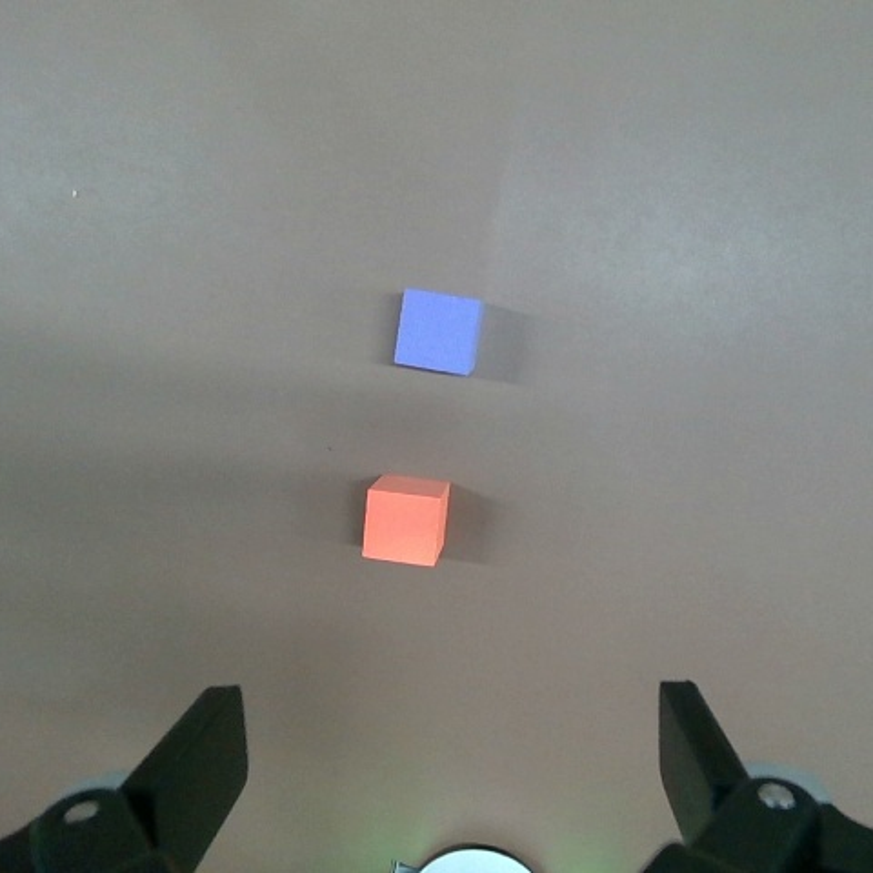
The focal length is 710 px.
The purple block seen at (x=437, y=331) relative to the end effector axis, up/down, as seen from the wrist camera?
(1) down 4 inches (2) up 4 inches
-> 2
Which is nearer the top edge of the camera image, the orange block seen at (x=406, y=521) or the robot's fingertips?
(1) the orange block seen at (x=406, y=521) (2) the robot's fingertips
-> 1
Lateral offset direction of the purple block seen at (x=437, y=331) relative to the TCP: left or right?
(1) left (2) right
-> 1
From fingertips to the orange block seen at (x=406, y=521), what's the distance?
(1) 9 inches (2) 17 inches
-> 2
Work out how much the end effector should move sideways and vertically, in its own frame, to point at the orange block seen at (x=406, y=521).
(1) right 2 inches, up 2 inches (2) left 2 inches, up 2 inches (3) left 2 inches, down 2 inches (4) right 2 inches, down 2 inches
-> 3
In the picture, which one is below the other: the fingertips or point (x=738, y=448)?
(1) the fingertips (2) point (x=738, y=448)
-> 1
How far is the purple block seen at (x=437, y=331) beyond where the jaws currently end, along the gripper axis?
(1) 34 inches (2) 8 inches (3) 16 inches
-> 3
